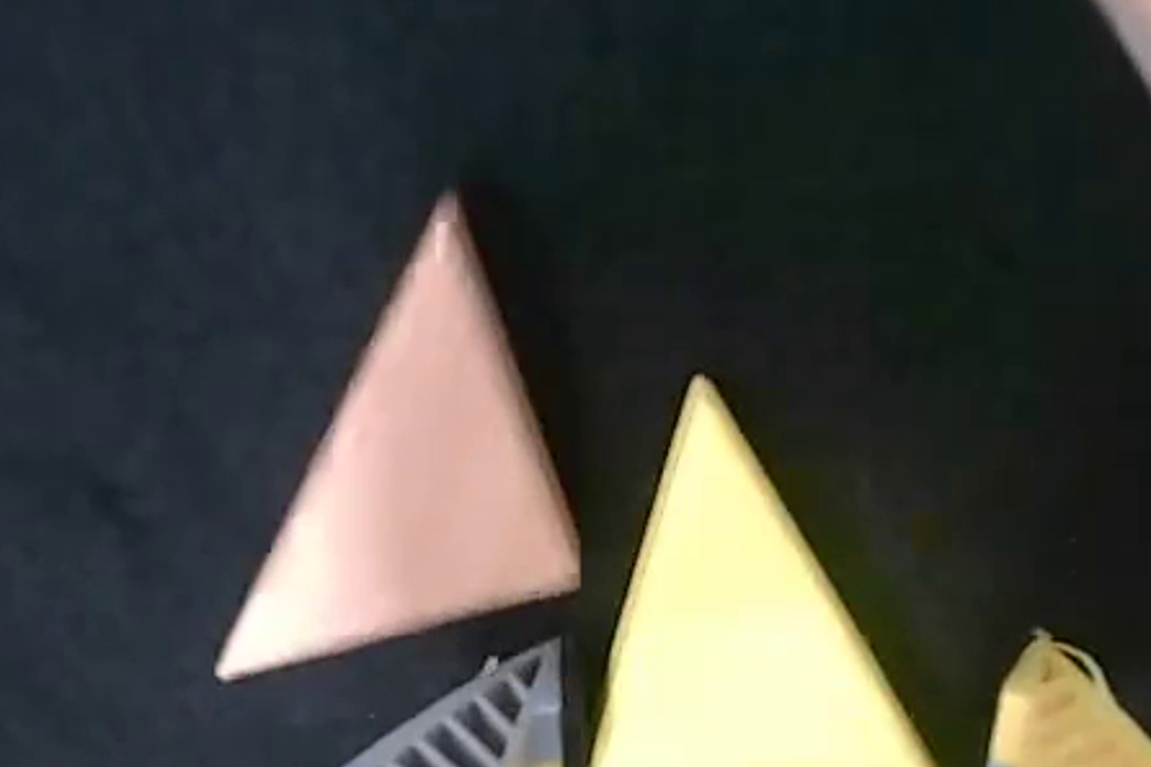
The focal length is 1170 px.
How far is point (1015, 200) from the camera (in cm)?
9.2
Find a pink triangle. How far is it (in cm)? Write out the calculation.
Pixel: (424, 522)
Edge pixels: (327, 434), (576, 555)
Span in pixels = √((576 − 327)² + (555 − 434)²) = 277 px
True span ≈ 2.3 cm
Depth = focal length × true span / span in pixels = 1170 × 2.3 / 277 = 9.7 cm
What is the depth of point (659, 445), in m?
0.101
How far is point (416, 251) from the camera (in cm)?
9.3
